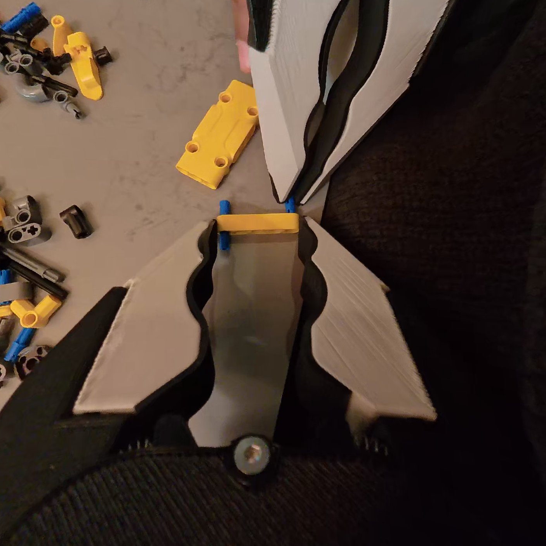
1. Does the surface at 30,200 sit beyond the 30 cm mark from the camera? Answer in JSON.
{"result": false}
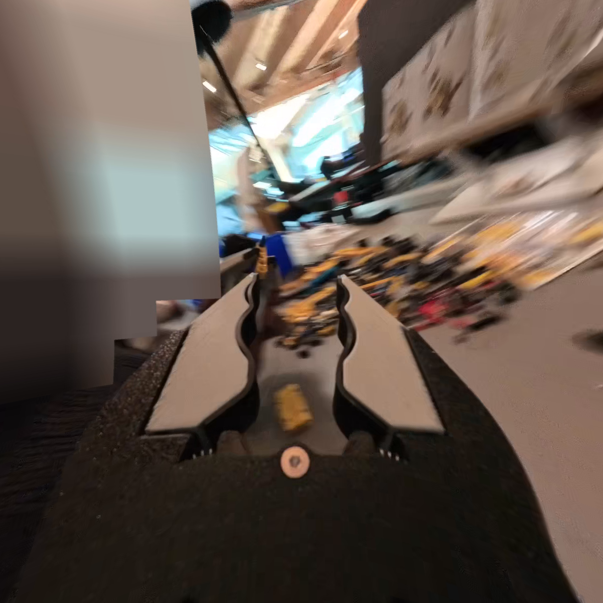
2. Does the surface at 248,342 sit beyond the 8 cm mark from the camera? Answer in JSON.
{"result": true}
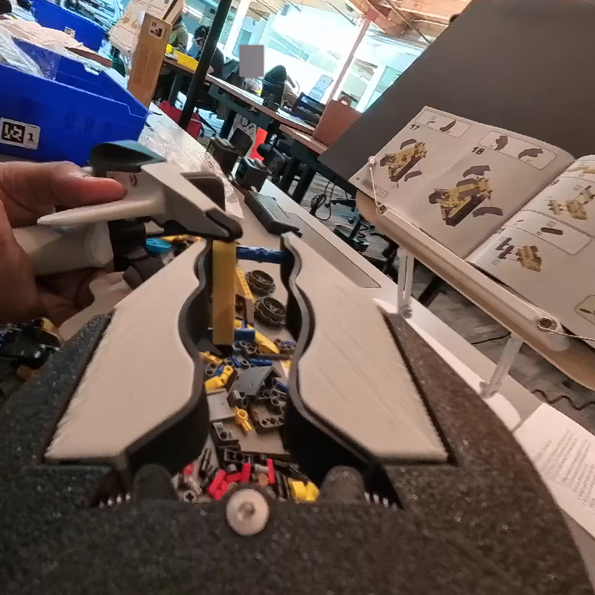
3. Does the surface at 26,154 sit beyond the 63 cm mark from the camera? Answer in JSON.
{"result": false}
